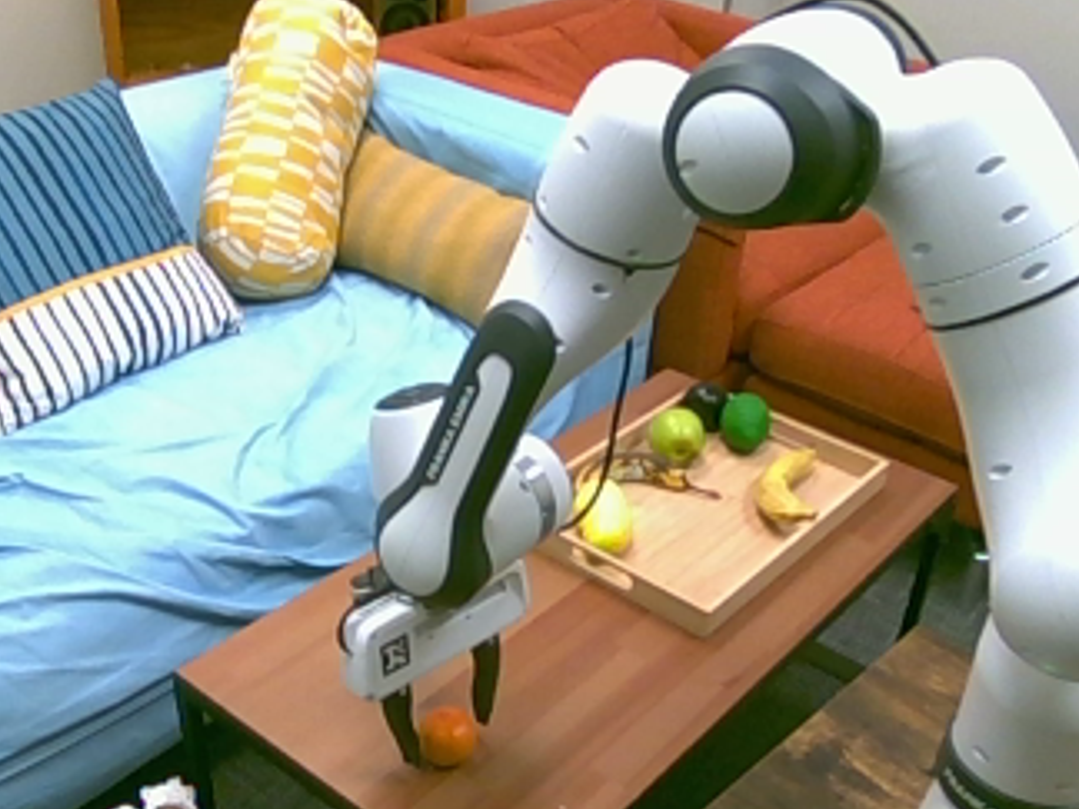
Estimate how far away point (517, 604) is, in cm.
123.6
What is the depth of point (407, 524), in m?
0.992
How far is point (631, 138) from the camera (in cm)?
84.7
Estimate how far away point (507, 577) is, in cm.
121.6
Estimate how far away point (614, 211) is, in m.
0.870
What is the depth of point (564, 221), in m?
0.892
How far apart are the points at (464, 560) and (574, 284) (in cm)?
21.9
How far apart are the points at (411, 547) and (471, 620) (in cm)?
22.6
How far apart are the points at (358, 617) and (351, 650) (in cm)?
3.0
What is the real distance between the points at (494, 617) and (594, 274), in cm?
41.8
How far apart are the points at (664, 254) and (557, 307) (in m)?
0.079
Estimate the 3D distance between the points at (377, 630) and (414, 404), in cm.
19.7
